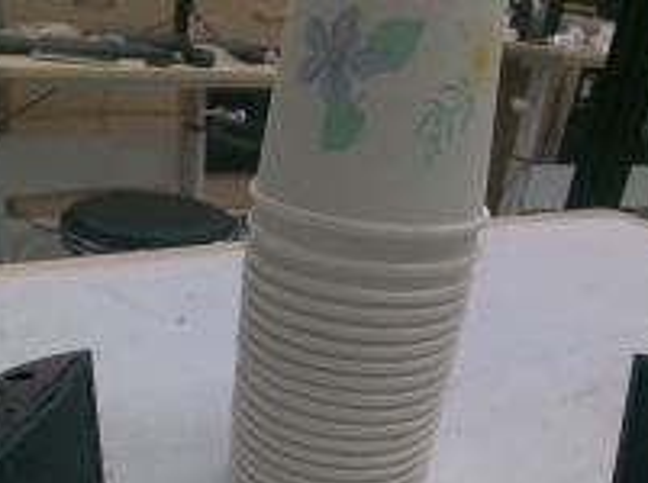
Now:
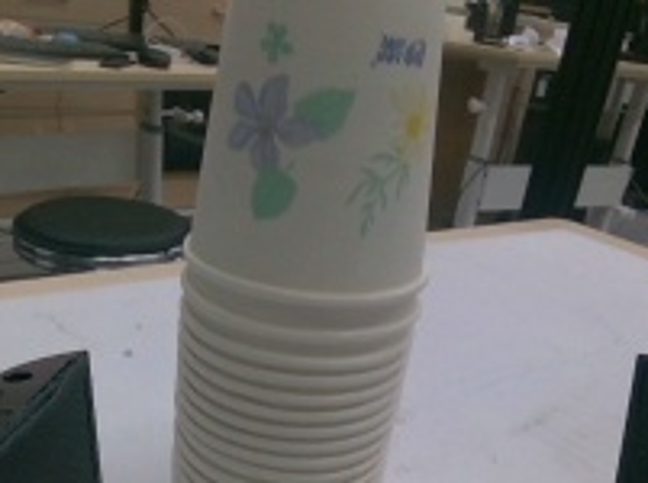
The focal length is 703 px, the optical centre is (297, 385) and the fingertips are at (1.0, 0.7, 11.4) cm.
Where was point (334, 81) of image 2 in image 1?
[404, 12]
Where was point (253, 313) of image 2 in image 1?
[319, 246]
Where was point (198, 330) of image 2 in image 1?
[263, 266]
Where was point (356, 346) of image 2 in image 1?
[419, 280]
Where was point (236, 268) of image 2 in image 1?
[304, 202]
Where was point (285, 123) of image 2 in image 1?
[356, 55]
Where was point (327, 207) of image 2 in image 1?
[394, 138]
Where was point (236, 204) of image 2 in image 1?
[306, 137]
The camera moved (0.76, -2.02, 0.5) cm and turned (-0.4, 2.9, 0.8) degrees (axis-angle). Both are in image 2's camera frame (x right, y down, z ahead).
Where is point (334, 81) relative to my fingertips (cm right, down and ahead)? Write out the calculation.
Same point in image 1: (404, 12)
Lens distortion: small
Without the rotation = (404, 12) rotated by (0.4, -2.9, -0.8) degrees = (363, 7)
Disparity in y = 7 - 81 = -74 px
Pixels from centre = 7 - 385 = -378 px
Depth = (focal length · move down - pixels from centre · move ahead) / disparity = (703 · (-2.02) - (-378) · 0.5) / (-74) = (-1420.06 - (-189)) / (-74) = -1231.06 / (-74) = 16.6 cm
Right of the camera = (x - centre x) · depth / focal length = (334 - 297) · 16.6 / 703 = 0.9 cm
Down from the camera = (y - centre y) · depth / focal length = (81 - 385) · 16.6 / 703 = -7.2 cm
Offset = (right, down, depth) - fingertips = (0.9, -7.2, 16.6) - (1.0, 0.7, 11.4) = (-0.1, -7.9, 5.2) cm
Would closing now pinch that exact spot? no
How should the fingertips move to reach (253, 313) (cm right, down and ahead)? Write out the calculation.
Same point in image 1: (319, 246)
Lens distortion: small
Without the rotation = (319, 246) rotated by (0.4, -2.9, -0.8) degrees = (281, 241)
Disparity in y = 241 - 313 = -72 px
Pixels from centre = 241 - 385 = -144 px
Depth = (focal length · move down - pixels from centre · move ahead) / disparity = (703 · (-2.02) - (-144) · 0.5) / (-72) = (-1420.06 - (-72)) / (-72) = -1348.06 / (-72) = 18.7 cm
Right of the camera = (x - centre x) · depth / focal length = (253 - 297) · 18.7 / 703 = -1.2 cm
Down from the camera = (y - centre y) · depth / focal length = (313 - 385) · 18.7 / 703 = -1.9 cm
Offset = (right, down, depth) - fingertips = (-1.2, -1.9, 18.7) - (1.0, 0.7, 11.4) = (-2.2, -2.6, 7.3) cm
Would closing now pinch that exact spot? no
